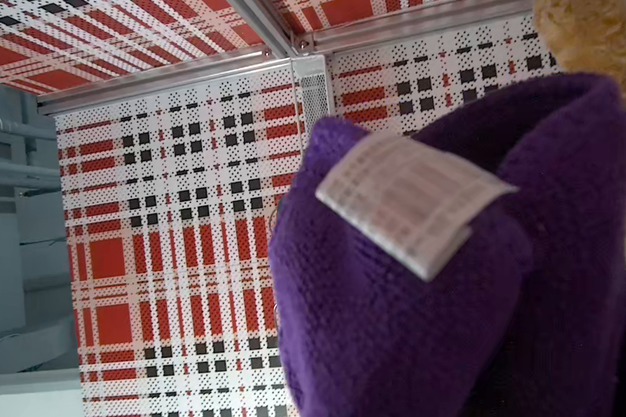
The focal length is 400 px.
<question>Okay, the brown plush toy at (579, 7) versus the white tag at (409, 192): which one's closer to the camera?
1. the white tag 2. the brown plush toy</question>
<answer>1</answer>
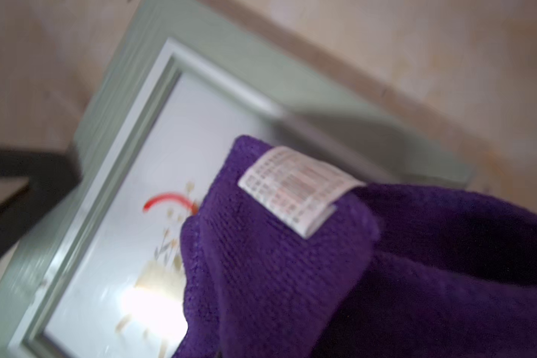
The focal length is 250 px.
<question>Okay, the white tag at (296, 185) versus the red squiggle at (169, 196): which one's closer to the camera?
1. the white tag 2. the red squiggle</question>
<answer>1</answer>
